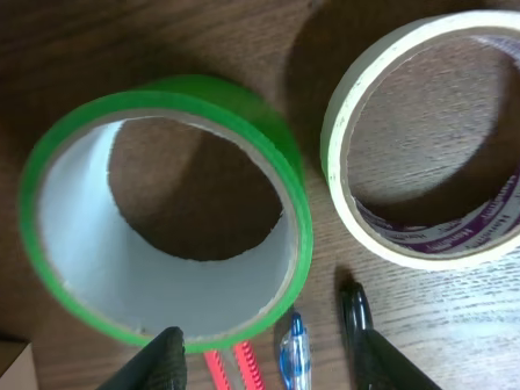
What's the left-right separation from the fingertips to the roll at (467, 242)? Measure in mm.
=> Best guess: 77 millimetres to the right.
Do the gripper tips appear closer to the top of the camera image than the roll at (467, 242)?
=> No.
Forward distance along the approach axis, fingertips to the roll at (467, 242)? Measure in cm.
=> About 5.8 centimetres.
